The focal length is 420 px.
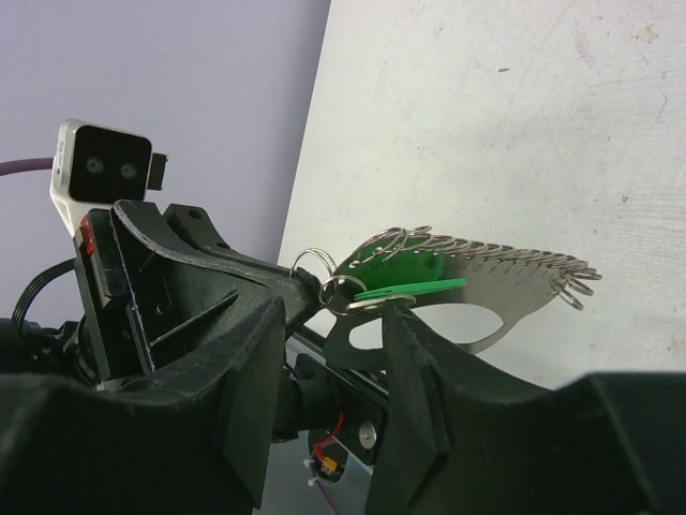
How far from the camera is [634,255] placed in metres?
0.305

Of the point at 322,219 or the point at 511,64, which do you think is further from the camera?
the point at 322,219

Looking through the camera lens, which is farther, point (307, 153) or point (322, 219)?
point (307, 153)

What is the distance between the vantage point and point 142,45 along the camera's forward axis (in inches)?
24.26

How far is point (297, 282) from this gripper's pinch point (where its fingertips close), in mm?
18

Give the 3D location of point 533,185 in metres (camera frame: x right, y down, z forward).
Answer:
(0.173, -0.064, 0.378)

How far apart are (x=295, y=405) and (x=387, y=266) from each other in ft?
1.298

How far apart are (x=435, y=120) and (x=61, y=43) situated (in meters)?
0.509

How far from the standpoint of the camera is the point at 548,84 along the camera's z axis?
380mm

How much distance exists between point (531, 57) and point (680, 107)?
0.479 ft

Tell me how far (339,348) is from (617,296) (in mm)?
241

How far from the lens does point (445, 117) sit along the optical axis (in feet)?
1.569

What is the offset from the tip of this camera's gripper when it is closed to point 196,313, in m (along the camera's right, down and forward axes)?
(-0.061, 0.007, 0.038)

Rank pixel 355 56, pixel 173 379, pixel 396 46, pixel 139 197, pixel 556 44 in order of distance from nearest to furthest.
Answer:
1. pixel 173 379
2. pixel 139 197
3. pixel 556 44
4. pixel 396 46
5. pixel 355 56

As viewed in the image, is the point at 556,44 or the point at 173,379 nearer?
the point at 173,379

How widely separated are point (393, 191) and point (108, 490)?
20.02 inches

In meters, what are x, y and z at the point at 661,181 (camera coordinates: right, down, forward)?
(0.229, -0.053, 0.298)

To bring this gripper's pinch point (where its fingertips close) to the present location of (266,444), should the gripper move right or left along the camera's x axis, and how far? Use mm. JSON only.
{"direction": "left", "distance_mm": 17}

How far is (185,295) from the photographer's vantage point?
192 mm

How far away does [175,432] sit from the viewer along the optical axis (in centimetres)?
5.1

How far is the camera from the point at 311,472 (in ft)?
1.880

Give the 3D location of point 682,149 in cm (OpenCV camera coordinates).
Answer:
(23.8, -7.4, 29.0)

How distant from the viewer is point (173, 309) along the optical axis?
0.648ft

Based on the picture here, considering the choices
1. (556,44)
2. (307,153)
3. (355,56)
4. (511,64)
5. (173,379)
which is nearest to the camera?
(173,379)

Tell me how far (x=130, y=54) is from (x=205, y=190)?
0.223m

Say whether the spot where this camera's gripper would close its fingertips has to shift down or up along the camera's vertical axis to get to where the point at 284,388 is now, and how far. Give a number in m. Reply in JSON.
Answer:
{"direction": "down", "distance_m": 0.135}

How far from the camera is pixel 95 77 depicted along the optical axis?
59.1cm
